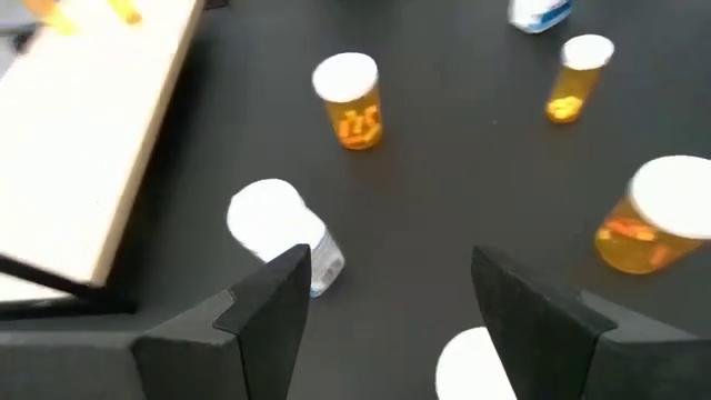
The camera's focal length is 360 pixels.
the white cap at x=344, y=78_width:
4.7 centimeters
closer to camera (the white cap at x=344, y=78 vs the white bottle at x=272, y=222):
The white bottle
